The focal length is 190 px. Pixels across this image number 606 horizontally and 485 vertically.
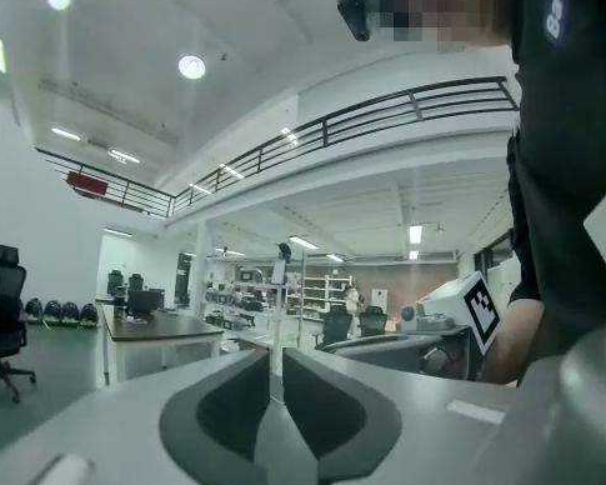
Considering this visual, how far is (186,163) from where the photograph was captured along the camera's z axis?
14.834ft

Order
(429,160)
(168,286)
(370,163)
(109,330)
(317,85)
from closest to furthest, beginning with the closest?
1. (109,330)
2. (429,160)
3. (370,163)
4. (317,85)
5. (168,286)

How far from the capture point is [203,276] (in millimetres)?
3291

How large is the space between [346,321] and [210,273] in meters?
2.751

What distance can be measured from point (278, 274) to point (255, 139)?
3.427m

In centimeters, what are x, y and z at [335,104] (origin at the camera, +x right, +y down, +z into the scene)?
(59.2, -228.9, 280.4)

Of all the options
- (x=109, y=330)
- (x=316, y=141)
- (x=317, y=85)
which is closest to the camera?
(x=109, y=330)

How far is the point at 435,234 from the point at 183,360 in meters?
4.984

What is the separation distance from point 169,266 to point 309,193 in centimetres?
500.3

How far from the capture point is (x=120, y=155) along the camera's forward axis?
368.2cm

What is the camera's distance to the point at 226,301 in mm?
2931

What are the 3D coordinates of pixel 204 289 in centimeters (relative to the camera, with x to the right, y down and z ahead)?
(-191.4, 90.8, 327.6)

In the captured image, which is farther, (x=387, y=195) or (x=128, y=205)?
(x=128, y=205)

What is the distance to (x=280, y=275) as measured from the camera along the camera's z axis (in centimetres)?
233.1

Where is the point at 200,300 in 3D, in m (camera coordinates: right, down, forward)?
(-1.978, 1.126, 3.208)

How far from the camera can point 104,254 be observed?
3.479m

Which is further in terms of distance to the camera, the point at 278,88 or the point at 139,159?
the point at 139,159

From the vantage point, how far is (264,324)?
337.9 centimetres

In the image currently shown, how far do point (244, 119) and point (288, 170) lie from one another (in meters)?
2.553

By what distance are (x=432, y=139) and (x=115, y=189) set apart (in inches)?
257.82

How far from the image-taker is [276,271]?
2374 millimetres

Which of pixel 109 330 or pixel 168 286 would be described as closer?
pixel 109 330

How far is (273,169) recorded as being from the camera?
2.676 metres
